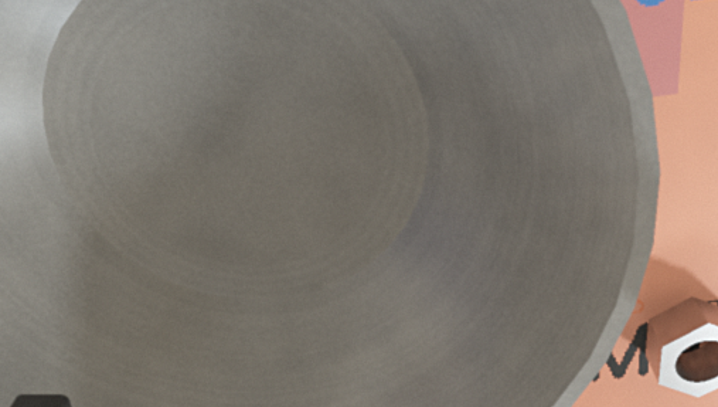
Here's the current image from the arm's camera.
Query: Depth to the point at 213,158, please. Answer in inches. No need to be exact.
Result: Somewhere near 5in.
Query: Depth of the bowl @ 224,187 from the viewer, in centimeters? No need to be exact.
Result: That's 14cm.
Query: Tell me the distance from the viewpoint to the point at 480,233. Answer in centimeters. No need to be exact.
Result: That's 13cm.
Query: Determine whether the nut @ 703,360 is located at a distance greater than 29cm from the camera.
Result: no
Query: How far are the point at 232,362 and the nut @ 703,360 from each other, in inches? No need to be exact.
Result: That's roughly 4in.
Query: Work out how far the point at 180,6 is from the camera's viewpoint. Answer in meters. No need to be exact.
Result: I'd estimate 0.13m.
